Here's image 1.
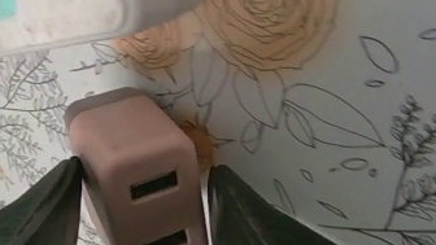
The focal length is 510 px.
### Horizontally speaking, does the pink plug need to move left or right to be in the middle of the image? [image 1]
right

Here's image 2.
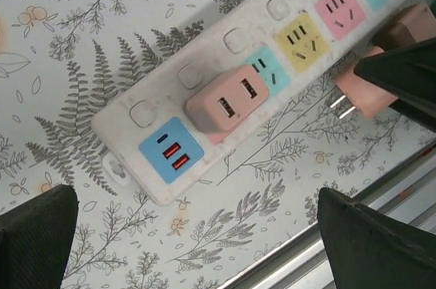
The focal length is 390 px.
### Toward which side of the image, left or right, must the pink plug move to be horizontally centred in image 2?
left

